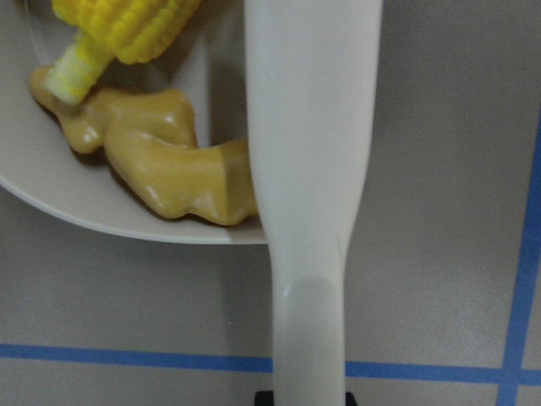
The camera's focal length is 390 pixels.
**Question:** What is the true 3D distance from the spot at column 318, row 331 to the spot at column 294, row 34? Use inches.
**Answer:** 3.6 in.

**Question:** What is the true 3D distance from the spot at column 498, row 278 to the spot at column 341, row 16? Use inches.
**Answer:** 6.3 in.

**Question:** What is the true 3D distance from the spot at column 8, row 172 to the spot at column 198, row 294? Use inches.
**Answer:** 4.5 in.

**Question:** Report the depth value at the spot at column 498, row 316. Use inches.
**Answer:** 8.1 in.

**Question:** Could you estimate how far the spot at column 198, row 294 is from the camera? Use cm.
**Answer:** 22.4 cm.

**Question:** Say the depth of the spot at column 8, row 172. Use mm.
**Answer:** 154 mm.

